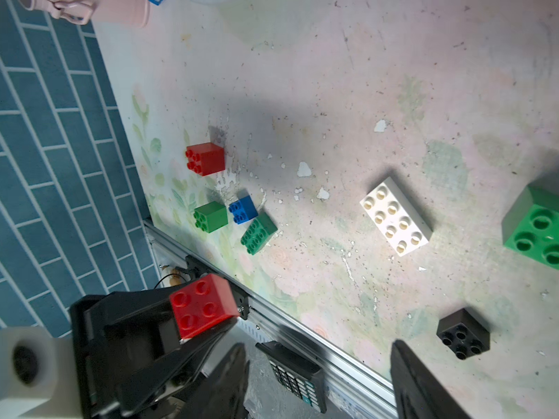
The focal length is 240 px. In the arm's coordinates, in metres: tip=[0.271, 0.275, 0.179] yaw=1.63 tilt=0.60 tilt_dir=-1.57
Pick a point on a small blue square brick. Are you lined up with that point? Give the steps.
Small blue square brick: at (242, 210)
Where the gripper would land if lowered straight down: (412, 213)
Gap right in the image ~ -0.226 m
Gap up in the image ~ -0.049 m
Image right, in the arm's axes = (cos(yaw), sin(yaw)) = (cos(1.63), sin(1.63)) = (-0.059, 0.998)
Image up, in the arm's axes = (-sin(yaw), cos(yaw)) = (-0.998, -0.059)
Move = gap right * image right + gap up * image up = -0.226 * (-0.059, 0.998) + (-0.049) * (-0.998, -0.059) = (0.062, -0.223) m
Goal = tip + move = (0.271, 0.275) + (0.062, -0.223) = (0.333, 0.052) m
Length of the move = sqrt(0.062**2 + (-0.223)**2) = 0.231 m
Lined up (within 0.02 m)? 0.231 >= 0.02, so no
